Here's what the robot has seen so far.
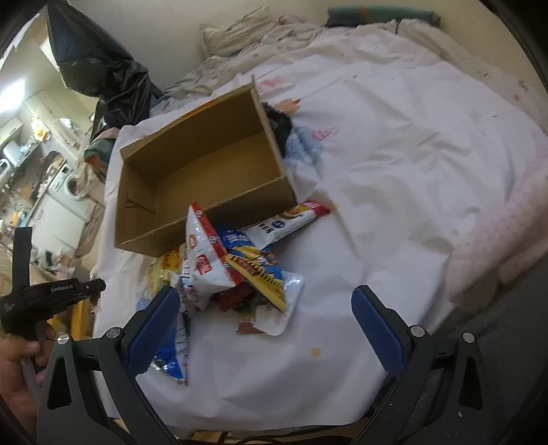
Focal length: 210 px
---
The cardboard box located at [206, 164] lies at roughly 38.1 cm from the camera.
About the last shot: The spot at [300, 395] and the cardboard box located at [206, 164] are 39.3 cm apart.
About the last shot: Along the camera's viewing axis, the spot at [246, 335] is 21.3 cm out.
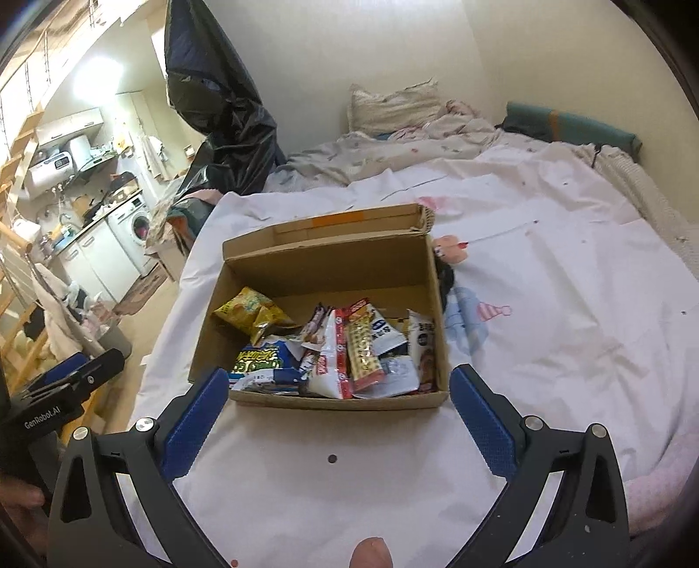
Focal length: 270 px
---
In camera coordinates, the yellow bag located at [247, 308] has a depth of 32.5 cm.
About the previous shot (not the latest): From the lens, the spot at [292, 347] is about 18.6 cm away.
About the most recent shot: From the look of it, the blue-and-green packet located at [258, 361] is 30.2 cm from the camera.
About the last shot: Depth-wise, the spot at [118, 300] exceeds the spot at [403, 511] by 180.9 cm.
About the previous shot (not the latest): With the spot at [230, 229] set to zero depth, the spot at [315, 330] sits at -5.3 cm.
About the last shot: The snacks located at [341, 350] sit 27.6 cm from the camera.
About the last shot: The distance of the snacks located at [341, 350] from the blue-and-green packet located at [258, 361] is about 10.3 cm.
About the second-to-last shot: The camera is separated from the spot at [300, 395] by 15.8 cm.
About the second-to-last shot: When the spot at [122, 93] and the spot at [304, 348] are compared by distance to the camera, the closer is the spot at [304, 348].
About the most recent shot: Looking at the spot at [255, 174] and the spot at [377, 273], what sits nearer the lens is the spot at [377, 273].
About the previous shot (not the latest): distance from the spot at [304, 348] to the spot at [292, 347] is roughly 1.3 cm
